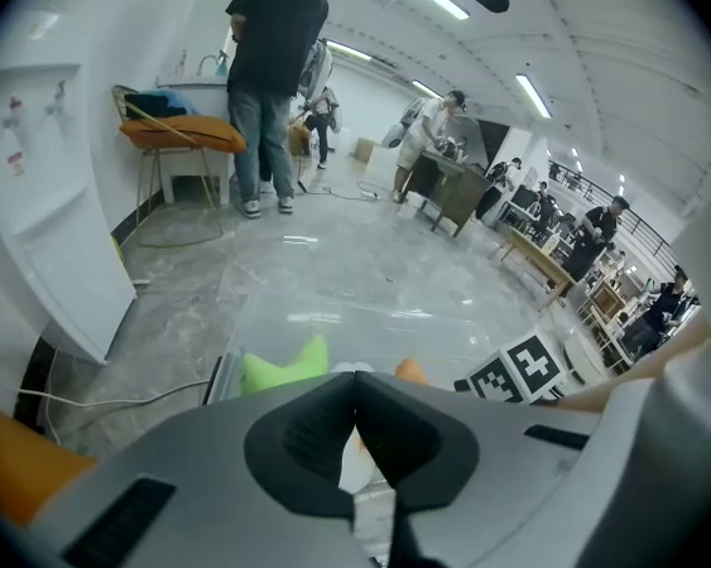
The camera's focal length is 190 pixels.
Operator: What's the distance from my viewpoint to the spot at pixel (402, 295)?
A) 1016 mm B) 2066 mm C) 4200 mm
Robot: A
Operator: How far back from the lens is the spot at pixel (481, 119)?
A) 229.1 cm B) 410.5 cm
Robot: B
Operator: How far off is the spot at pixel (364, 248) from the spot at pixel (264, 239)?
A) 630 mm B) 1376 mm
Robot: A
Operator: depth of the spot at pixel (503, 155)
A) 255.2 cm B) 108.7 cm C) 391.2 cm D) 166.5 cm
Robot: C
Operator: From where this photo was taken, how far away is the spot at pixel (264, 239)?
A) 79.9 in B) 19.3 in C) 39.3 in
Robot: C
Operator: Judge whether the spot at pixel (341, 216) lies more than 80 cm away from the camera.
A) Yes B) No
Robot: A
